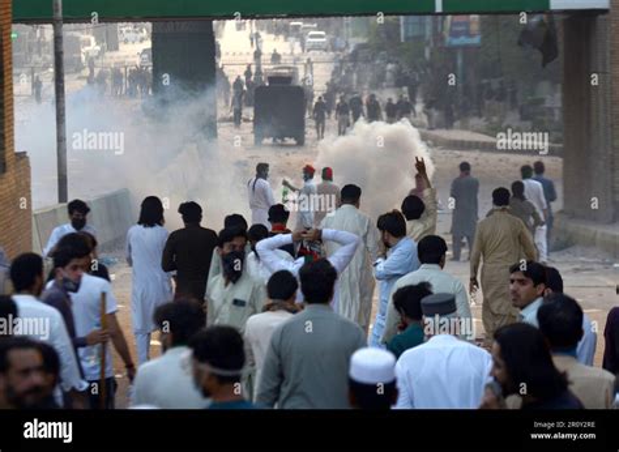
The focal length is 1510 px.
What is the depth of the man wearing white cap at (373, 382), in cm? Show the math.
Opposite edges: (373, 346), (373, 410)
Physical size ≈ 25.0 cm
Apparent size = 410 − 346 = 64 px
Depth = focal length × physical size ÷ apparent size = 1510 × 25.0 ÷ 64 = 589.8 cm
